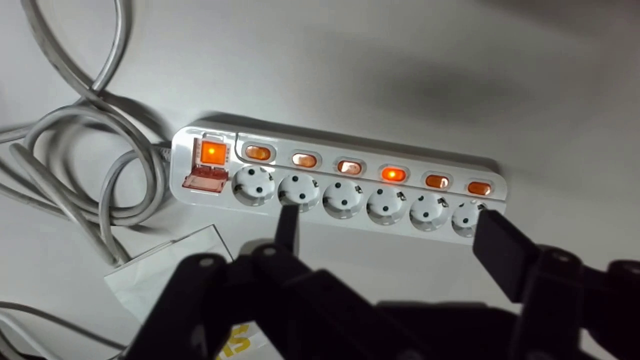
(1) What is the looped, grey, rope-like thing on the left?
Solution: A cable
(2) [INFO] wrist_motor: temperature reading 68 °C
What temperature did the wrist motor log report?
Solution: The log reported a wrist motor temperature of 68 °C.
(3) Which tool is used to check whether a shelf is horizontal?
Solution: A spirit level
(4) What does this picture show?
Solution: A white power strip with orange switches lies on a pale surface, with dark gripper fingers reaching in from below.
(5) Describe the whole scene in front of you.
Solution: A white power strip with six round sockets and a row of orange switches lies on a pale surface. Grey cable is looped on the left, near a white item with some yellow lettering lower down. Your black gripper parts fill the bottom of the view.
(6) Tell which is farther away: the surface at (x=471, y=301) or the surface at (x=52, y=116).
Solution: the surface at (x=471, y=301)
